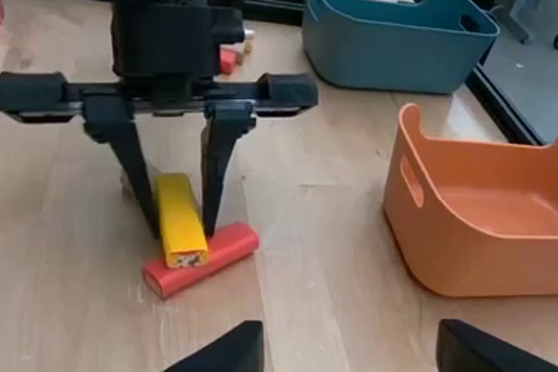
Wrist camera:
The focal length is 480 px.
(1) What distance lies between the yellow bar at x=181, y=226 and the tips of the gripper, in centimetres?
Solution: From the fingertips, the distance to the yellow bar at x=181, y=226 comes to 21.1 centimetres.
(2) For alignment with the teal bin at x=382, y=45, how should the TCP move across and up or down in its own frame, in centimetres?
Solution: Aligning the claw with the teal bin at x=382, y=45 in the end effector's frame takes 6.3 centimetres to the right and 8.5 centimetres up.
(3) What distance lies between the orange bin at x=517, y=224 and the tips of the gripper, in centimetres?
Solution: From the fingertips, the distance to the orange bin at x=517, y=224 comes to 35.3 centimetres.
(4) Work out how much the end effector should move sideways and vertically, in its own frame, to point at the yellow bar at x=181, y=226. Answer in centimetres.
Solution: To line the gripper up with the yellow bar at x=181, y=226 in its own frame, it should move 8.9 centimetres to the left and 3.1 centimetres down.
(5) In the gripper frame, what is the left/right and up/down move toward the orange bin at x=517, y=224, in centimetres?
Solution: The in-plane displacement from the gripper axis to the orange bin at x=517, y=224 amounts to 17.1 centimetres to the right and 6.4 centimetres down.
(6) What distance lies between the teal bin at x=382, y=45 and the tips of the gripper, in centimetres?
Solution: From the fingertips, the distance to the teal bin at x=382, y=45 comes to 43.9 centimetres.
